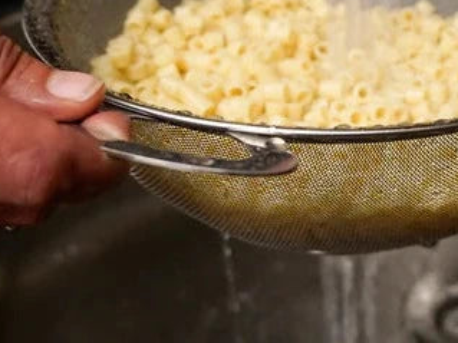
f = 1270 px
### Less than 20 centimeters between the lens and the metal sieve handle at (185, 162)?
No.

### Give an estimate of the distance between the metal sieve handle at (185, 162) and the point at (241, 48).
My estimate is 13.7 centimeters.

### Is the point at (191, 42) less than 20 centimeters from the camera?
No.

